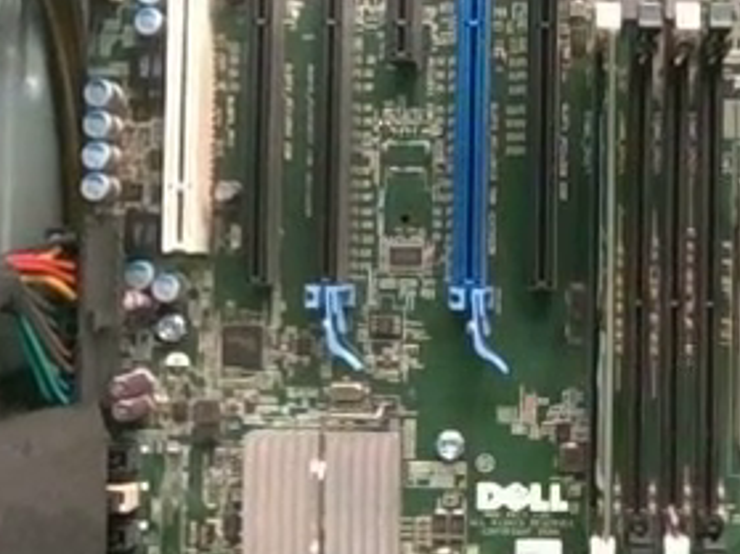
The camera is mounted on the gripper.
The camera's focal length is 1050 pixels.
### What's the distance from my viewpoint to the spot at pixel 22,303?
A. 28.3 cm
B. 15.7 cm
A. 28.3 cm

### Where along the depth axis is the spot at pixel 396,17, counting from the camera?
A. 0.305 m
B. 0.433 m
A. 0.305 m

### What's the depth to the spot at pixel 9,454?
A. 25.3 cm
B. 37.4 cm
A. 25.3 cm

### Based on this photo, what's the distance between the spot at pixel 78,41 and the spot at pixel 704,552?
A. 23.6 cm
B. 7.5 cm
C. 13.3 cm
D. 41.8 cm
A. 23.6 cm

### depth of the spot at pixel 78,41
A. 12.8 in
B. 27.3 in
A. 12.8 in

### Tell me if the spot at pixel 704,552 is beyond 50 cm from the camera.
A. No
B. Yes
A. No

